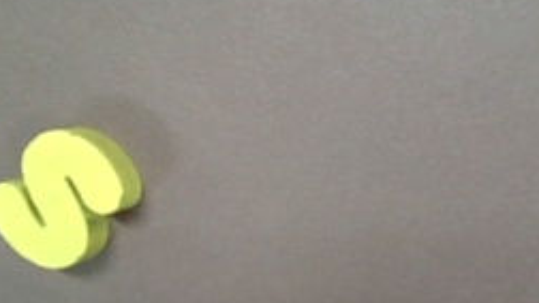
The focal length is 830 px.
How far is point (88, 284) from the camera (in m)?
0.15
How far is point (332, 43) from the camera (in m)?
0.14
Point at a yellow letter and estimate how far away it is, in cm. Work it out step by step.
Pixel: (50, 214)
Edges: (18, 253), (111, 141)
Span in pixels = √((111 - 18)² + (253 - 141)²) = 146 px
Actual span ≈ 2.6 cm
Distance from the camera = focal length × actual span / span in pixels = 830 × 2.6 / 146 = 14.8 cm
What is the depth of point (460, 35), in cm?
13.4
